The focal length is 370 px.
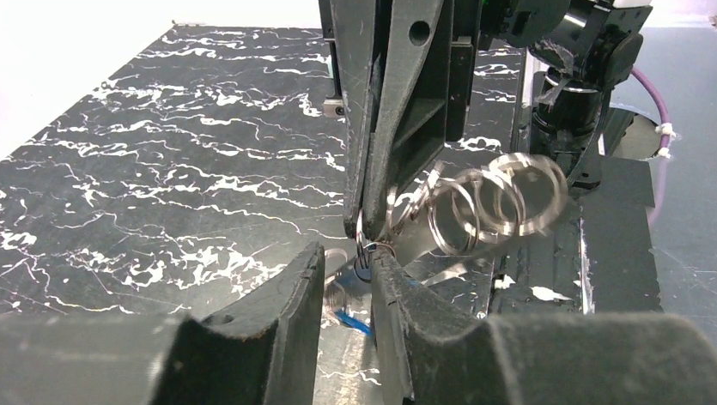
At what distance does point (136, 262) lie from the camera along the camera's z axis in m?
0.384

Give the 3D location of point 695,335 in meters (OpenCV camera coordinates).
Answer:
(0.030, 0.012, 0.033)

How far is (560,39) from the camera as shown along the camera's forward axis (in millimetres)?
341

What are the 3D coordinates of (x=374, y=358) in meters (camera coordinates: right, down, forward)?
(0.013, 0.124, 0.293)

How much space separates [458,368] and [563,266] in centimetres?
33.2

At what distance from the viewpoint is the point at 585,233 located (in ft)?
1.119

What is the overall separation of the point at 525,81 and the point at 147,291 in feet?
1.729

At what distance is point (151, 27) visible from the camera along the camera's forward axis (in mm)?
757

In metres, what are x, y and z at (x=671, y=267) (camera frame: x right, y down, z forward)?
(0.262, 0.054, 0.311)

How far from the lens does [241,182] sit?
0.444 metres

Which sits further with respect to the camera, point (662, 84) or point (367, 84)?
point (662, 84)

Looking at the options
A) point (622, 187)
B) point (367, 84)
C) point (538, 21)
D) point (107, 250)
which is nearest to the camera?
point (367, 84)

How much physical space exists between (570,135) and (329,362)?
0.347 metres

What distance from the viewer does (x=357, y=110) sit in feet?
0.484

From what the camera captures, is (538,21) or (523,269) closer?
(538,21)

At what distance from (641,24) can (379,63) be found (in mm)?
320

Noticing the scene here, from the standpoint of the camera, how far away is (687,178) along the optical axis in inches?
14.54

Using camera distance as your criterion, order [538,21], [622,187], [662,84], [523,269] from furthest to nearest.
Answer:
[662,84] → [622,187] → [523,269] → [538,21]

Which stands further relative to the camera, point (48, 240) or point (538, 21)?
point (48, 240)

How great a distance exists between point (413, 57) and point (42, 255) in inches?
18.70

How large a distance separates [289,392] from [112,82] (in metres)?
0.773

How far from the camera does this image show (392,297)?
3.49 inches

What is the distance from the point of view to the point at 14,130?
56.4cm
